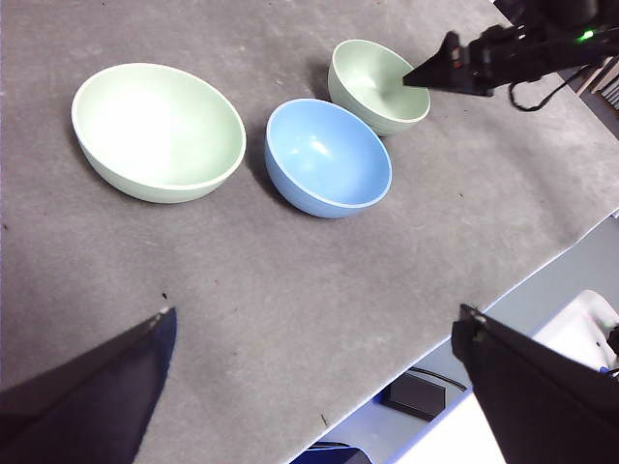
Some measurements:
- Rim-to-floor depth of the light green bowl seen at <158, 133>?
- 5.3 cm
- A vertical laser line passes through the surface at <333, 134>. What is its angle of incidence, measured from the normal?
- 59°
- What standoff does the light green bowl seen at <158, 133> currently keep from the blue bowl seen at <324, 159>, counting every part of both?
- 2.1 cm
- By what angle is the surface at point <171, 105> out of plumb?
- 35°
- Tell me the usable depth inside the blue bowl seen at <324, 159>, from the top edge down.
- 5.3 cm
